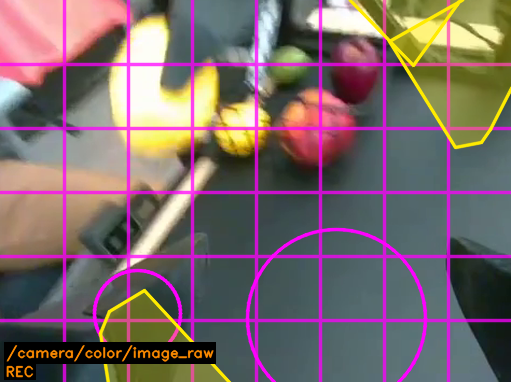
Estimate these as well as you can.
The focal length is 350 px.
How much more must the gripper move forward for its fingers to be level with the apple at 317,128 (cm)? 28.9 cm
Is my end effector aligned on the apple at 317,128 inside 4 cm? yes
